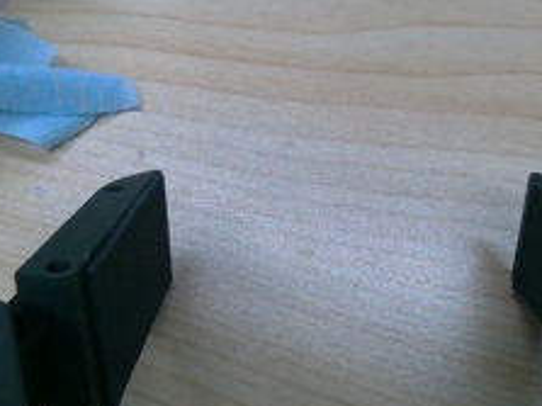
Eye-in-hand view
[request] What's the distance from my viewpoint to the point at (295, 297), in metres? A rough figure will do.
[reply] 0.10 metres
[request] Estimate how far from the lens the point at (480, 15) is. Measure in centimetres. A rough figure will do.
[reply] 13 centimetres
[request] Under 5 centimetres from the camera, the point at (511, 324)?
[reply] no
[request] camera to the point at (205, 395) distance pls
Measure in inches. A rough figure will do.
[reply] 4 inches
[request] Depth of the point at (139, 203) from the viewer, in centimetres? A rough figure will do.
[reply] 8 centimetres
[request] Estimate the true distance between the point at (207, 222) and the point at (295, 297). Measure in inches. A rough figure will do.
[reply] 1 inch
